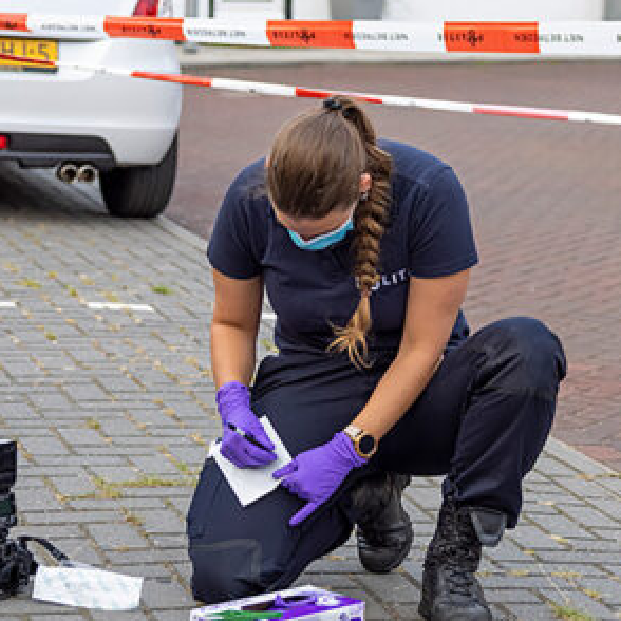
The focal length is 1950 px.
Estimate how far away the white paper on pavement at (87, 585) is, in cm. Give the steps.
Edge pixels: (32, 579), (142, 596)
True size ≈ 24.5 cm
Size in the image = √((142 − 32)² + (596 − 579)²) = 111 px
Distance = focal length × true size ÷ size in the image = 1950 × 24.5 ÷ 111 = 430.4 cm
